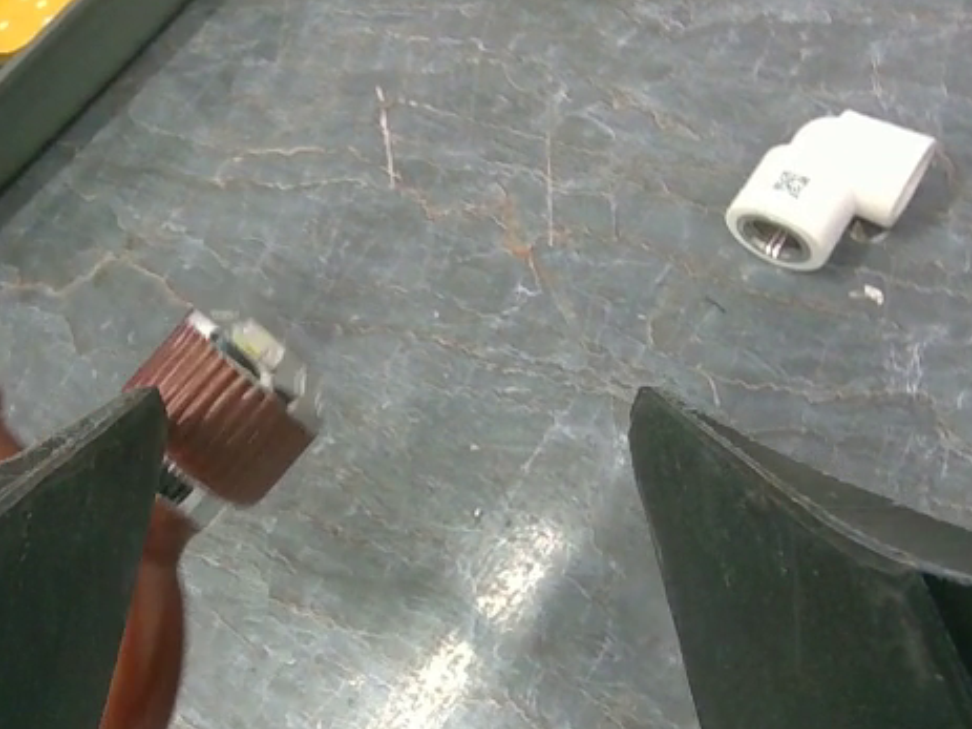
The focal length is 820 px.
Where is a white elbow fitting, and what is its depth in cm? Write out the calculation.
Pixel: (847, 167)
Opposite edges: (776, 265), (878, 120)
Size in pixels = √((878 − 776)² + (265 − 120)²) = 177 px
Actual size ≈ 6.0 cm
Depth = focal length × actual size ÷ size in pixels = 820 × 6.0 ÷ 177 = 27.8 cm
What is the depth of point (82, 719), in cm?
11.2
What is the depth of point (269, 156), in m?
0.440
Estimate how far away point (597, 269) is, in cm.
33.6
